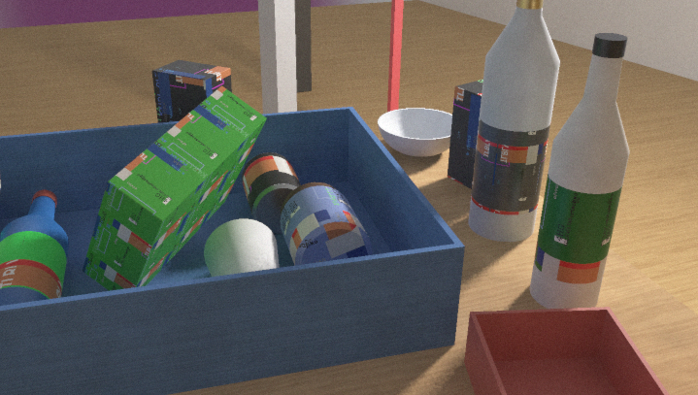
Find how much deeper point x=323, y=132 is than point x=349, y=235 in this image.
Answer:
24.0 centimeters.
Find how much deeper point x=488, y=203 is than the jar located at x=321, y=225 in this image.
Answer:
13.5 centimeters.
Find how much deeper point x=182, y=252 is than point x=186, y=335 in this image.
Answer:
24.0 centimeters.
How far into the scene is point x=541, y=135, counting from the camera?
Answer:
85.1 centimeters.
